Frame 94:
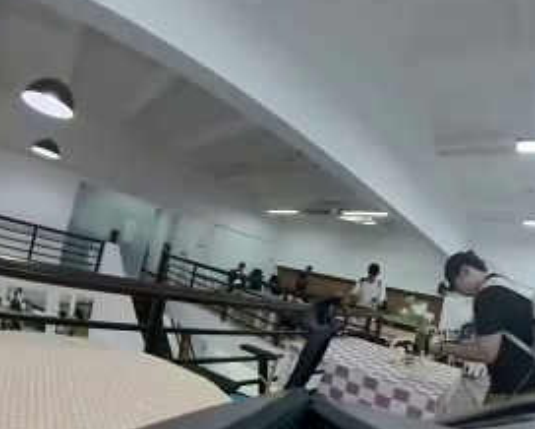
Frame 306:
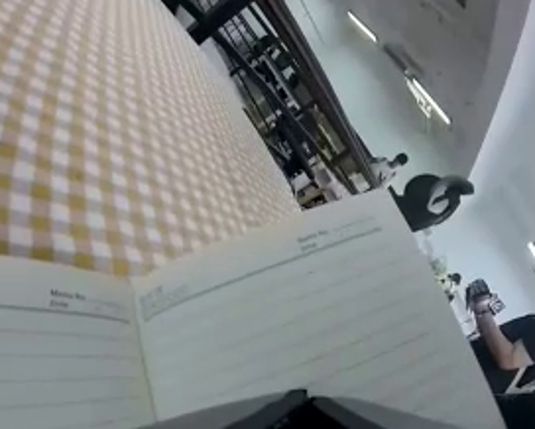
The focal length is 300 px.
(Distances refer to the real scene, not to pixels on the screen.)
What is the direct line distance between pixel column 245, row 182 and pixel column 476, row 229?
6.92 m
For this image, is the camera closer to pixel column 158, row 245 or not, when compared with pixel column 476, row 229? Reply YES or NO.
YES
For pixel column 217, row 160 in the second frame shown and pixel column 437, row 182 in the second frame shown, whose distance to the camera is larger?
pixel column 437, row 182 in the second frame shown
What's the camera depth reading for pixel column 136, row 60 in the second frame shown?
0.34 m
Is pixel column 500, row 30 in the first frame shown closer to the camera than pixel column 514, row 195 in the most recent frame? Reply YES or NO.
YES
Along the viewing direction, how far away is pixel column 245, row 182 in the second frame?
0.41 m
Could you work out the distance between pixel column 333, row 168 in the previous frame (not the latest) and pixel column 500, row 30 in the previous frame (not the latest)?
2.21 m
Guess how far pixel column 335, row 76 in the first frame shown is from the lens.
2.60 m
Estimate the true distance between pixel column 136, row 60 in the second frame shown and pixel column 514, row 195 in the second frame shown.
7.07 m
